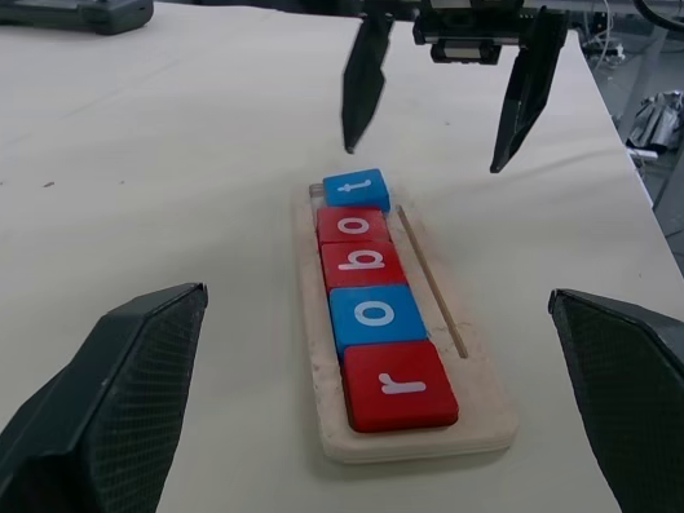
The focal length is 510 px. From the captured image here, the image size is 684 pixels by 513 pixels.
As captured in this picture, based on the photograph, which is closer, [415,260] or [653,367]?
[653,367]

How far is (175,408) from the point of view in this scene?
0.275 feet

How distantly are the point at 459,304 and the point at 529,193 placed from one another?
0.435 feet

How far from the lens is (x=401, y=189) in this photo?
309 millimetres

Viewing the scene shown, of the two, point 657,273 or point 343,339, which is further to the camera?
point 657,273

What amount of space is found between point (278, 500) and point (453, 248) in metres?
0.155

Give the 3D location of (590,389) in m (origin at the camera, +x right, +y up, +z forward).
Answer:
(0.043, -0.023, 0.087)

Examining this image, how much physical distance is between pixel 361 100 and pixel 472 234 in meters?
0.092

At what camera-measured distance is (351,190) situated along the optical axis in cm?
27.1

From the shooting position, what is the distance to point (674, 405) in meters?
0.065

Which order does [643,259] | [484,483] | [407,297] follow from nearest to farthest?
[484,483], [407,297], [643,259]

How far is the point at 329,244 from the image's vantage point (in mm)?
234

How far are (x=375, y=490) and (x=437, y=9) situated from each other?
20.6 centimetres

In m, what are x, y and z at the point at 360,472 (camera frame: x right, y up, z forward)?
(0.005, -0.065, 0.151)

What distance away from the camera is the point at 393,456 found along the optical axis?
15.5 centimetres

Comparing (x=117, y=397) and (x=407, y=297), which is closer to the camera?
(x=117, y=397)

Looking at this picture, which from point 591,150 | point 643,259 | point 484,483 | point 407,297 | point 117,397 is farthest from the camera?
point 591,150

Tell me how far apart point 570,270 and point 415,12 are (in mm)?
146

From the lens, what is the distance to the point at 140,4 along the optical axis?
63.1cm

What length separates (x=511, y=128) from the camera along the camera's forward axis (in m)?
0.225

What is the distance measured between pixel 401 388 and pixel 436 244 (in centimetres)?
10.5

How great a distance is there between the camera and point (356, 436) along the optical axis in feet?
0.515

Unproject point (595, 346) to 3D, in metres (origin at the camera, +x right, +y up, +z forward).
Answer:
(0.043, -0.016, 0.086)
